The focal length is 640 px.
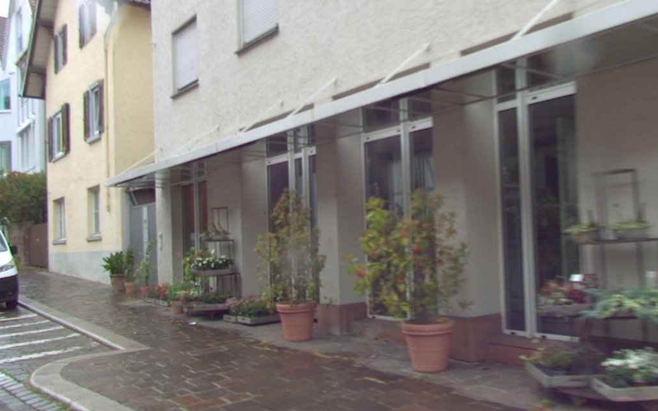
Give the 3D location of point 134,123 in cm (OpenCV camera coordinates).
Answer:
(-518, -213, 1749)

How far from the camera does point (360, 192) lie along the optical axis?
8.57m

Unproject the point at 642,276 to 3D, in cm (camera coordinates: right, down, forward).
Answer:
(247, 54, 493)

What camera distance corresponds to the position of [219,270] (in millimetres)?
10292

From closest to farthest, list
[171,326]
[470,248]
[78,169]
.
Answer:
[470,248], [171,326], [78,169]

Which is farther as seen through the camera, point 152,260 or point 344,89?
point 152,260

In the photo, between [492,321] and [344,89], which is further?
[344,89]

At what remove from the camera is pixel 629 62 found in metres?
5.01

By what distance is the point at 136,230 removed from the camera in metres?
16.1

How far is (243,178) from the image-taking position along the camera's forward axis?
10606 mm

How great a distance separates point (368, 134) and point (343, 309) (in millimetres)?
2211

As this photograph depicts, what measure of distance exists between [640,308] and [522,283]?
2.39m

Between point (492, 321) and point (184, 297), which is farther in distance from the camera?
point (184, 297)

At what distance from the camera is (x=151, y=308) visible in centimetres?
1285

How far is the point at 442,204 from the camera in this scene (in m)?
6.30

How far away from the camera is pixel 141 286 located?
15.9 meters

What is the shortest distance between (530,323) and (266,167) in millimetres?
5783

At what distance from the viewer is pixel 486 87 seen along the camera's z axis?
265 inches

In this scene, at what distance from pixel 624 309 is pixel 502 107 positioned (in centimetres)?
286

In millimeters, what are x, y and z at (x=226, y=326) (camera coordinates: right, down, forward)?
(-1584, 1816, 9989)

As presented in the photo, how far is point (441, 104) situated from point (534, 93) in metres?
0.96

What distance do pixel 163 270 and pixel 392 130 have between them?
25.7ft

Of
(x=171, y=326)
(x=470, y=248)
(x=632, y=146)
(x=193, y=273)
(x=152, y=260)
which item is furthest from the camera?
(x=152, y=260)
